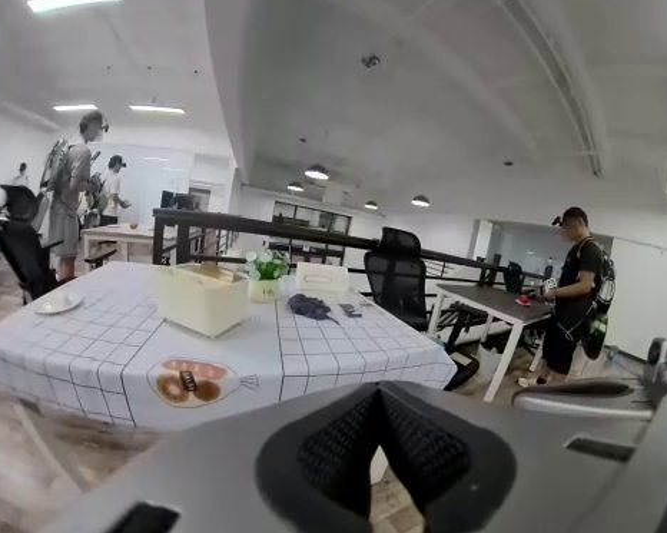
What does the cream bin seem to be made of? Plastic
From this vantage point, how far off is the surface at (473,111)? 2.52 m
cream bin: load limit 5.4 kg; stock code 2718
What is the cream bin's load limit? 5.4 kg
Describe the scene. A table with a white grid-patterned cloth stands in a bright indoor room, holding a cream bin, a small potted plant and a dark crumpled item. People wearing backpacks and head-mounted gear stand at other tables on the left and right. Black office chairs and a dark railing are behind the table, and part of a grey gripper fills the foreground.
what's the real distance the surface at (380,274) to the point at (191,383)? 1.13 m
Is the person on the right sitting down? No, they're standing.
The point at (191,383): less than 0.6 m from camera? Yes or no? yes
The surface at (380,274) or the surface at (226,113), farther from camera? the surface at (226,113)
